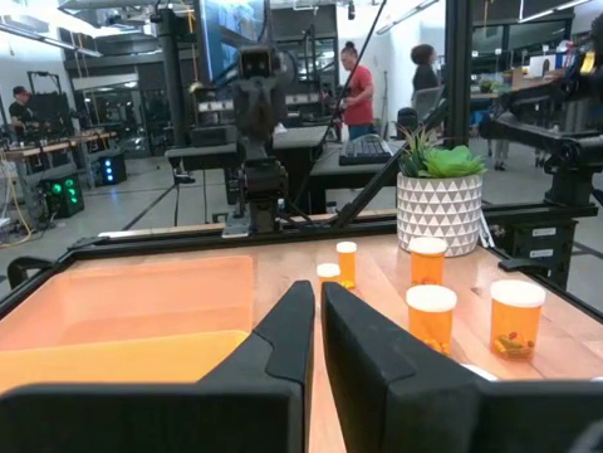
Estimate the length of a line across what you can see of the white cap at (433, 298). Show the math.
Actual span ≈ 4.5 cm
Endpoints: (406, 298), (456, 298)
Span in pixels = 456 - 406 = 50 px
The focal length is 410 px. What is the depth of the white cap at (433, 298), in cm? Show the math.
Distance from the camera = focal length × actual span / span in pixels = 410 × 4.5 / 50 = 36.9 cm
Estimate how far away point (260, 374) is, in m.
0.060
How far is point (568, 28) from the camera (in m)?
4.691
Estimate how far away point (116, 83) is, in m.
5.204
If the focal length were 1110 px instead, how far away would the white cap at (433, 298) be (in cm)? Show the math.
Distance from the camera = focal length × actual span / span in pixels = 1110 × 4.5 / 50 = 99.9 cm
